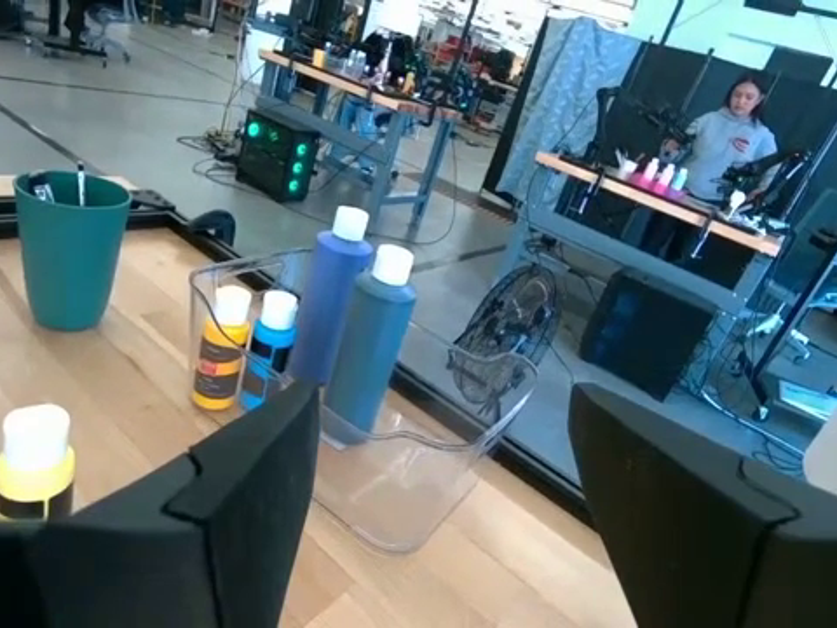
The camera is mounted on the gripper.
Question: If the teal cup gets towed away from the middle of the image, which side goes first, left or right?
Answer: Left.

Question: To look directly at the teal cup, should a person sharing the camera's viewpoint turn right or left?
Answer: Left.

